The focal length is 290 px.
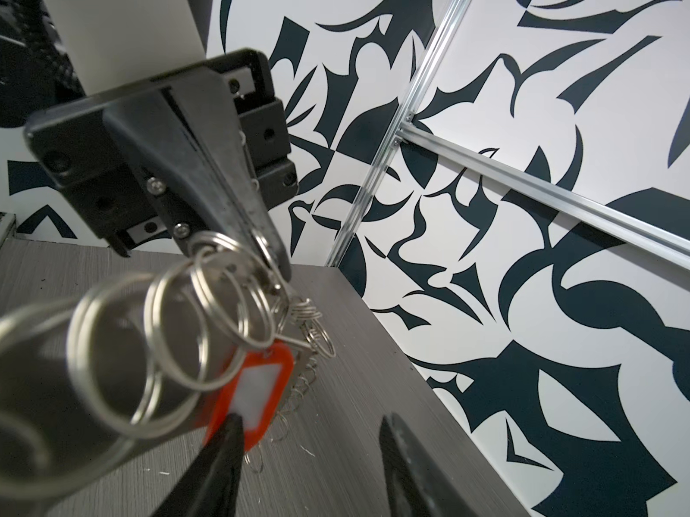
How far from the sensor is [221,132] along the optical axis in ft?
0.314

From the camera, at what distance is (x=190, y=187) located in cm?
8.5

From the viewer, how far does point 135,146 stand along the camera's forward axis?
9.0 centimetres

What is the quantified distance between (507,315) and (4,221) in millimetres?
910

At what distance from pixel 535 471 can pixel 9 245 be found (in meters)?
0.927

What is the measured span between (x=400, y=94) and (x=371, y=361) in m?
0.614

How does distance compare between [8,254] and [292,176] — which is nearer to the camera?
[292,176]

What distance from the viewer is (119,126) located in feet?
0.296

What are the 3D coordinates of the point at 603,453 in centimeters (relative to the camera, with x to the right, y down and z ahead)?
(37.6, 26.9, 46.7)

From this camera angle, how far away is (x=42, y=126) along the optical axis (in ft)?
0.286

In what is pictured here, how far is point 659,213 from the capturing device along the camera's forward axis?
450 millimetres

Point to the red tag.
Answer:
[260,393]

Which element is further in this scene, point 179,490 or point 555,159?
point 555,159

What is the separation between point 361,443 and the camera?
0.435 meters

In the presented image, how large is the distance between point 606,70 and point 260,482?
744 mm

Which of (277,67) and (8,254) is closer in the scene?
(8,254)

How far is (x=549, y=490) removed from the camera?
0.501 metres

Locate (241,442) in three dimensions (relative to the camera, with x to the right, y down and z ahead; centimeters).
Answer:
(-3.3, 5.4, 8.7)
